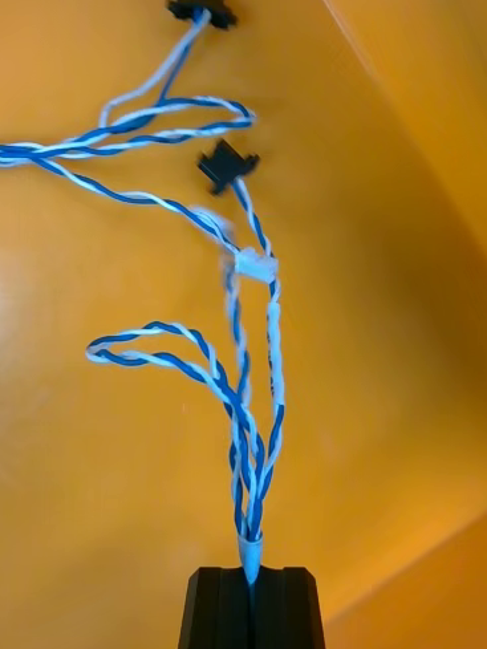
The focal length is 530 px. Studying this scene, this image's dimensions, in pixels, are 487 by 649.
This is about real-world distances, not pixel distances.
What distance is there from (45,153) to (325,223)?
0.240 feet

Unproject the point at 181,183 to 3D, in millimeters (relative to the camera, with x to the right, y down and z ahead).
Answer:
(-16, -36, 135)

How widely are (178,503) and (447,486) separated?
8.8 cm

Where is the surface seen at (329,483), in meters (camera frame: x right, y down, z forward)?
(0.028, 0.051, 0.166)

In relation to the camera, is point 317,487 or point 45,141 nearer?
point 45,141

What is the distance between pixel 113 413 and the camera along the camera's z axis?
15.2 cm

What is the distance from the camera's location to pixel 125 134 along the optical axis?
129 mm

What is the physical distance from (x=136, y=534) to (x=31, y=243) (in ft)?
0.307

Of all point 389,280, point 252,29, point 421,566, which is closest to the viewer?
point 252,29

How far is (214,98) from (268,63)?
0.016 m

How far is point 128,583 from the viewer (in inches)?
6.65

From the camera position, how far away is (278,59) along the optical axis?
0.129 metres

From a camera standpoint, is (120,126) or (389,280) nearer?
(120,126)

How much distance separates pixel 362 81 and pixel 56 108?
0.076m

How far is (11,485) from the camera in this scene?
0.155m

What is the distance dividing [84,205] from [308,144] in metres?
0.060

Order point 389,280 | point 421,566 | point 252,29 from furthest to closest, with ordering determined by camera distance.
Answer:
point 421,566
point 389,280
point 252,29

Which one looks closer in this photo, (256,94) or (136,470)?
(256,94)

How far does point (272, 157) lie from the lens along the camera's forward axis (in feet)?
0.445

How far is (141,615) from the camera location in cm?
17.3

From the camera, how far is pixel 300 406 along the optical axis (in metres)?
0.157

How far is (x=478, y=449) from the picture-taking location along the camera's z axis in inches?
6.61

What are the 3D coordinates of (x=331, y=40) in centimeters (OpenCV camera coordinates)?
(2.2, -7.0, 12.9)
